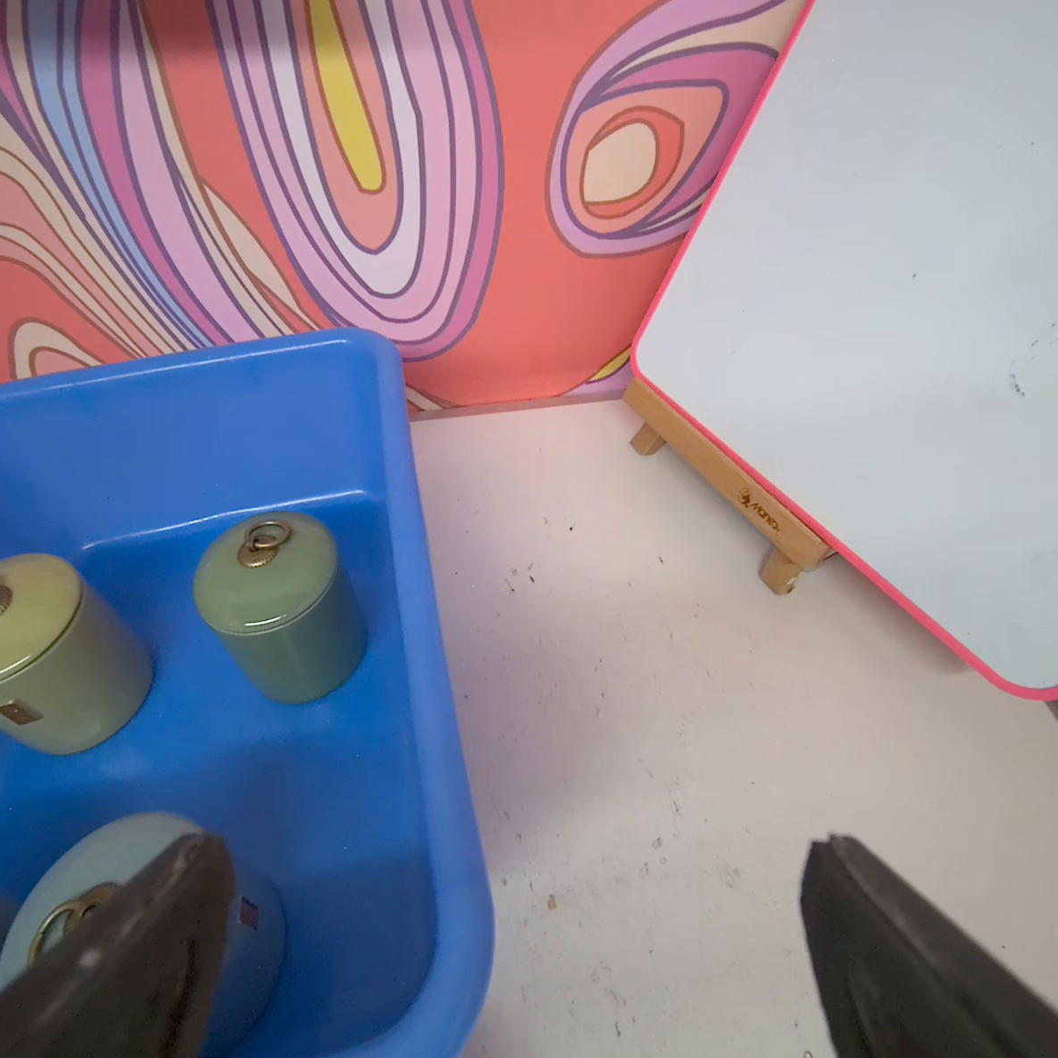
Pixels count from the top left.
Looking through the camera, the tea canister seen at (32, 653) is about 31.3 centimetres away.
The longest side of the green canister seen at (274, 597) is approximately 11.0 centimetres.
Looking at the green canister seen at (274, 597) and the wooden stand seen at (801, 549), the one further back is the wooden stand.
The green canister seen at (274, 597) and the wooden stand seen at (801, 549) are 32.2 centimetres apart.
